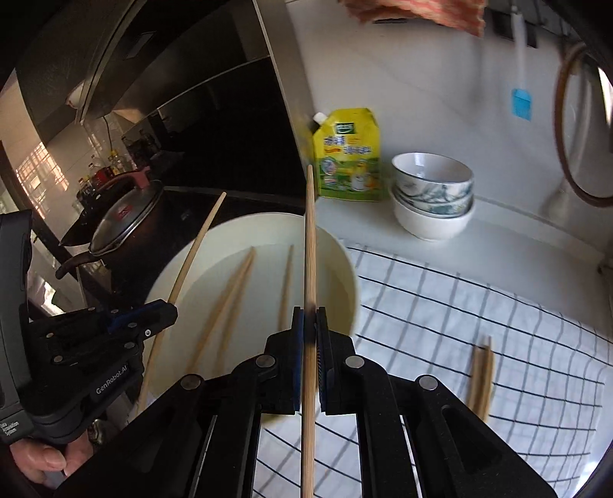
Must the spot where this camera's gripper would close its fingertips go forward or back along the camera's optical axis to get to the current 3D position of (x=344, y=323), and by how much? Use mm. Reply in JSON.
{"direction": "forward", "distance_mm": 134}

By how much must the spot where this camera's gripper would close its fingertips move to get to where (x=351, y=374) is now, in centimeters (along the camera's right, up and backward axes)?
(1.4, -0.2, 5.6)

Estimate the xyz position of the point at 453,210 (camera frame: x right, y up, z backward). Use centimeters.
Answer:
(18.8, 6.5, -25.8)

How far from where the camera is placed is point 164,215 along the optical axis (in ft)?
1.145

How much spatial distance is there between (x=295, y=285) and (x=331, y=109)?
1.036ft

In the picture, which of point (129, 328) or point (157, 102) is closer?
point (129, 328)

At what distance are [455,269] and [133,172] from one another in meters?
0.563

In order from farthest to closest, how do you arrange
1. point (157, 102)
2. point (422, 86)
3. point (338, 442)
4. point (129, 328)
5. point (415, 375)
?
1. point (157, 102)
2. point (422, 86)
3. point (415, 375)
4. point (338, 442)
5. point (129, 328)

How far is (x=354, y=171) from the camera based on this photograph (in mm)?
406

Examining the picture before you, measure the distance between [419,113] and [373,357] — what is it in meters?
0.360

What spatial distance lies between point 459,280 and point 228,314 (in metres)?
0.314

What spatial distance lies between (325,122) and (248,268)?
0.293 m

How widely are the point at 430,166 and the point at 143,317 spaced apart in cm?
40.1

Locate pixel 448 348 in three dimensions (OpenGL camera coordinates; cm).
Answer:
(16.7, -10.5, -23.1)

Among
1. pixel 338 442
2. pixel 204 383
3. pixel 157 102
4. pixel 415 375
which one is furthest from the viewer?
pixel 157 102

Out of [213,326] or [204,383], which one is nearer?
[204,383]

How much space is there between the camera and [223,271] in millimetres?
357

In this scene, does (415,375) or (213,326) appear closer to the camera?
(415,375)

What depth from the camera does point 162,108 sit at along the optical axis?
0.429m

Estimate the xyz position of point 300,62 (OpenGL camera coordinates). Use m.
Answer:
(-0.014, 0.343, -0.297)

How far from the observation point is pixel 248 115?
1.166 feet

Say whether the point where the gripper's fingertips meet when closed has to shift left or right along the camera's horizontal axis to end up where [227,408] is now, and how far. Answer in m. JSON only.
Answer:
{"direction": "left", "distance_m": 0.024}

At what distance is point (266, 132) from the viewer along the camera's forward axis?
371 millimetres

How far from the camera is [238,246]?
0.372m

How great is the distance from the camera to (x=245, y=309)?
30.2cm

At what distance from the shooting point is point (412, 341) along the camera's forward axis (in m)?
0.250

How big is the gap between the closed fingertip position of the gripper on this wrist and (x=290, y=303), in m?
0.167
